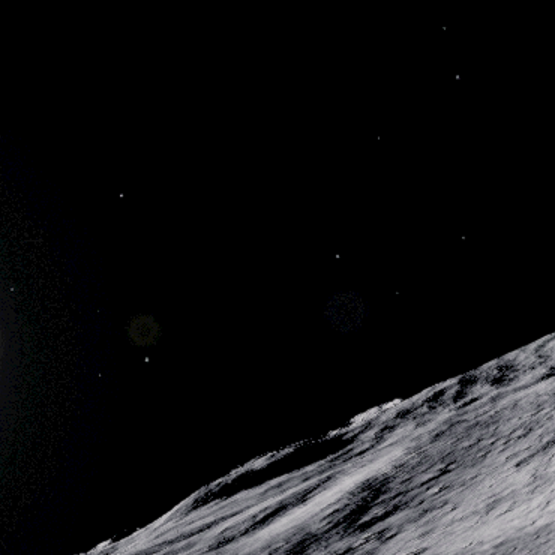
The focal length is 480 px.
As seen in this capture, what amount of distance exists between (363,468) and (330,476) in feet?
29.1

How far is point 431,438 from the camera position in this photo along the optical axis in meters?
48.1

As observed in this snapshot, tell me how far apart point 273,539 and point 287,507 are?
17694 mm

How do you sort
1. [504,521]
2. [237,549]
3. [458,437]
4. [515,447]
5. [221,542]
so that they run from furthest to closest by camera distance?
[221,542], [458,437], [237,549], [515,447], [504,521]

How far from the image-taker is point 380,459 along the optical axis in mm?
50346

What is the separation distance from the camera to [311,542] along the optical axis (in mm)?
27194

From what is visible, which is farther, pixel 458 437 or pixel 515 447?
pixel 458 437

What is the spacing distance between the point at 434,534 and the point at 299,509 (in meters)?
26.8

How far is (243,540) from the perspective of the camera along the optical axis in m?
40.0

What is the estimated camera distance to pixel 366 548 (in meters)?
21.8

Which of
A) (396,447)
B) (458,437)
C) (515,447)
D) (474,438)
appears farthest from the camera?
(396,447)

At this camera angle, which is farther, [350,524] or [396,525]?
[350,524]

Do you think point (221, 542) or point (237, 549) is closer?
point (237, 549)

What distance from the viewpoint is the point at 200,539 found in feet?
174

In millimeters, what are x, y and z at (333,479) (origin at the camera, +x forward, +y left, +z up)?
(52592, -6056, -23124)

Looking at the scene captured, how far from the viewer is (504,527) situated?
56.3ft

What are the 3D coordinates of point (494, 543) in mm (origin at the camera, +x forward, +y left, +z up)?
(15703, -7019, -8897)

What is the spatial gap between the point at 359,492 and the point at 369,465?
14.7 meters

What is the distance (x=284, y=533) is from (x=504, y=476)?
15634 millimetres

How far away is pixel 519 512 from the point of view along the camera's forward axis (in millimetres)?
18302

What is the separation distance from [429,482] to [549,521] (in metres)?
14.8

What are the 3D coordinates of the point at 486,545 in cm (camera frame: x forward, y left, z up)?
(1584, -685, -904)

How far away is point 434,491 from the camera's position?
90.5 feet
